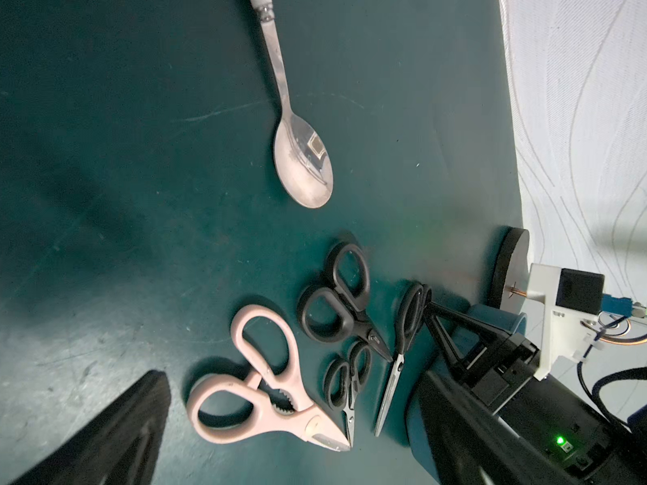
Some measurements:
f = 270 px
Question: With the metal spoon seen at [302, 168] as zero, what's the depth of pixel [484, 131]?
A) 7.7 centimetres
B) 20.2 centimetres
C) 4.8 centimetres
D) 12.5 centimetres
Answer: B

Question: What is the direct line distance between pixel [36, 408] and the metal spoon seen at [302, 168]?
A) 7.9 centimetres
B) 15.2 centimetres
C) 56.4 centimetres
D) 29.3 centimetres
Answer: B

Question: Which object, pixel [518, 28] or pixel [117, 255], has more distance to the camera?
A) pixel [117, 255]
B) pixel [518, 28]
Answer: B

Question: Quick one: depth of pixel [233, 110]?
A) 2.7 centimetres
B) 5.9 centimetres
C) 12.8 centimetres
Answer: C

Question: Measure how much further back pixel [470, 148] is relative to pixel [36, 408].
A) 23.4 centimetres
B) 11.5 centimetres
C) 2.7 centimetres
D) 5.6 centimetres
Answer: A

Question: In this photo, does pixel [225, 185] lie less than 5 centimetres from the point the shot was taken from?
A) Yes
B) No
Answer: B

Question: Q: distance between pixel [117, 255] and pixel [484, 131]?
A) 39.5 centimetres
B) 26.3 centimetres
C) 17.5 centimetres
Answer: A

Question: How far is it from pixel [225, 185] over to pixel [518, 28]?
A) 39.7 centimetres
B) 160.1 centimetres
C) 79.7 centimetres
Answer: A

